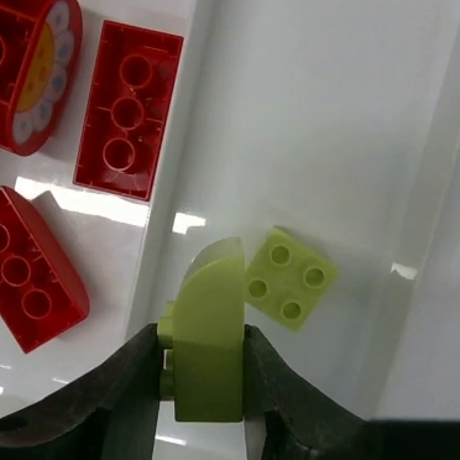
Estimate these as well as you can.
Does nudging the square yellow-green brick @ x=292, y=277 on its right side, as the camera sees it, move it closer or farther, relative to the rounded yellow-green brick @ x=209, y=322?
Answer:
Closer
If the two were slid sideways, each keeping its distance from the camera, until they overlapped in the picture, which of the square yellow-green brick @ x=292, y=277 or the rounded yellow-green brick @ x=209, y=322 would be partly hidden?
Answer:
The square yellow-green brick
If a laser pointer's dot moved from the square yellow-green brick @ x=292, y=277 to the rounded yellow-green brick @ x=209, y=322 on a screen displaying this picture, would it travel left or right?
Answer:
Left
Would the camera flash's light be weaker by the time it reached the rounded yellow-green brick @ x=209, y=322 than at the square yellow-green brick @ x=292, y=277?
Answer:
No
